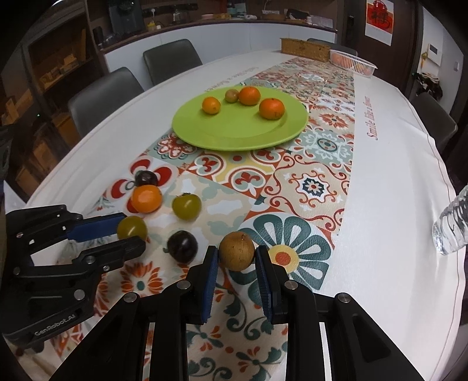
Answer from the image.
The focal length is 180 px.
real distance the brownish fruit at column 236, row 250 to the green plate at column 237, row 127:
20.3 cm.
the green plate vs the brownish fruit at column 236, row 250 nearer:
The brownish fruit.
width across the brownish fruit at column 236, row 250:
2.4 cm.
